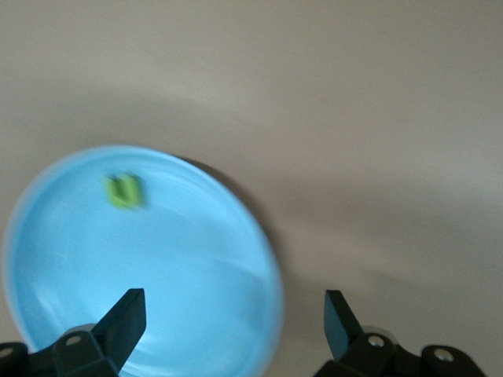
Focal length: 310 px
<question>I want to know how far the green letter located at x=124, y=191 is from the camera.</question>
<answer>215 millimetres</answer>
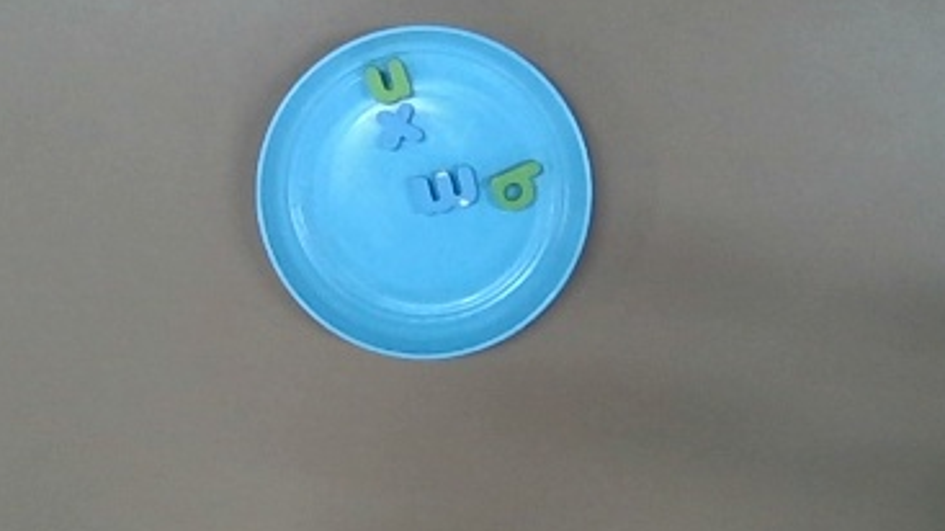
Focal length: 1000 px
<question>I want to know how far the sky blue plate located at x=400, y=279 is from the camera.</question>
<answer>621 millimetres</answer>
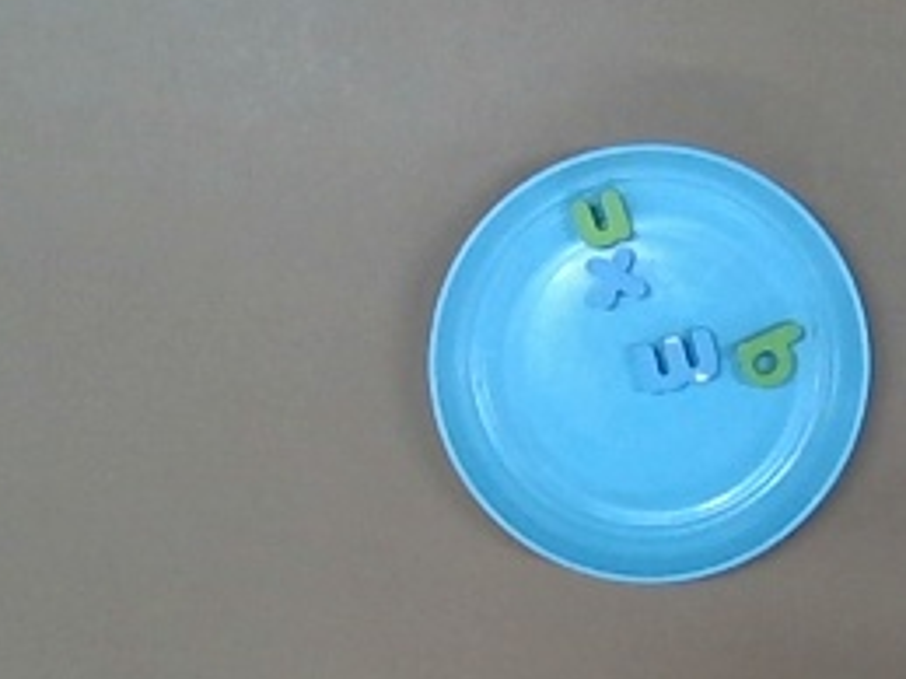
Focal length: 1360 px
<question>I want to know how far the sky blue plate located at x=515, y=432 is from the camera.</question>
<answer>639 millimetres</answer>
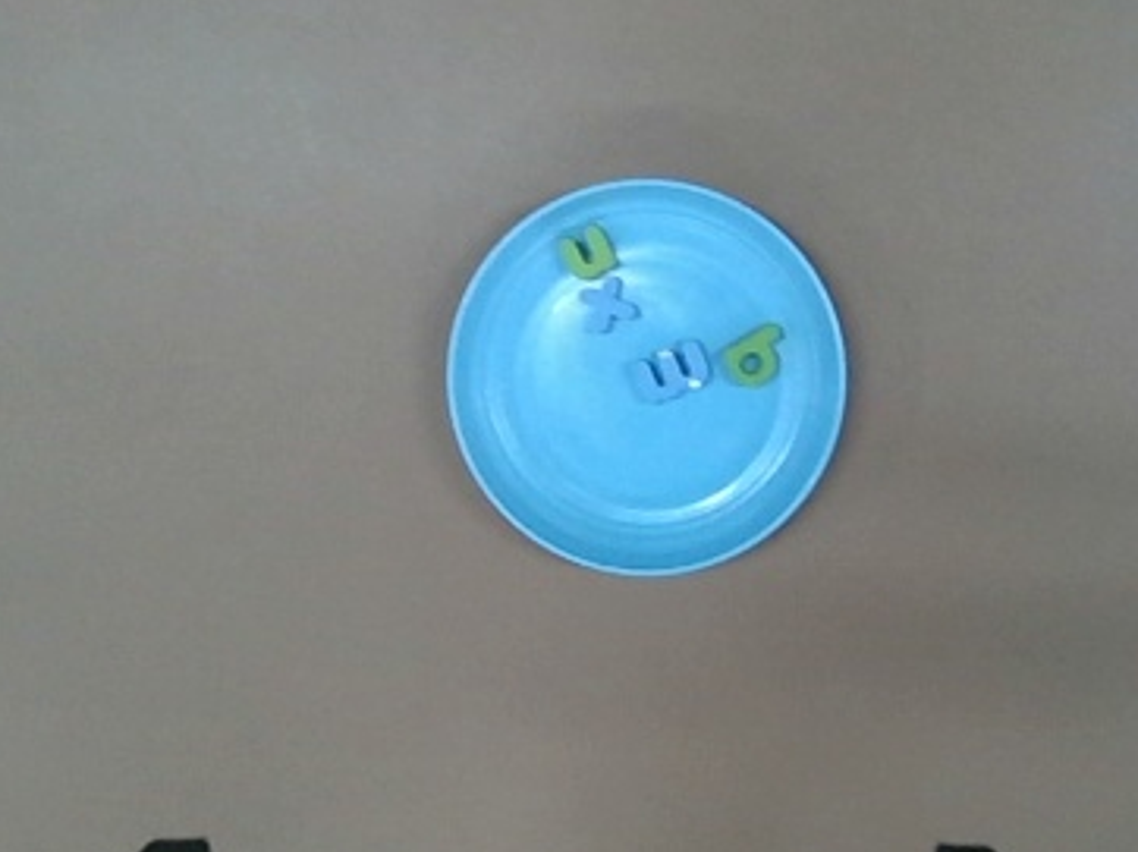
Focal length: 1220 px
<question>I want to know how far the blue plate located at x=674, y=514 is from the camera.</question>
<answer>638 millimetres</answer>
